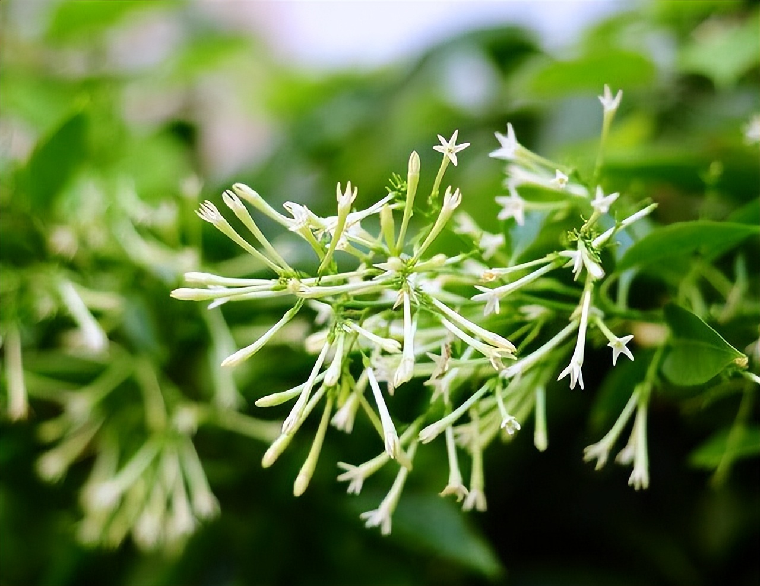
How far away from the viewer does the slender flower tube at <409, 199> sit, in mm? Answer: Close to 226 mm.
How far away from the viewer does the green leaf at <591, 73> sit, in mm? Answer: Close to 395 mm.
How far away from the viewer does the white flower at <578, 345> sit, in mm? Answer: Close to 227 mm.
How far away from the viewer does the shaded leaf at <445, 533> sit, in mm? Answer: Close to 344 mm.
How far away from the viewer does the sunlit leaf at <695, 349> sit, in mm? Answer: Close to 250 mm.
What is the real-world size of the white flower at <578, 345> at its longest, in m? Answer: Estimated 0.020 m.
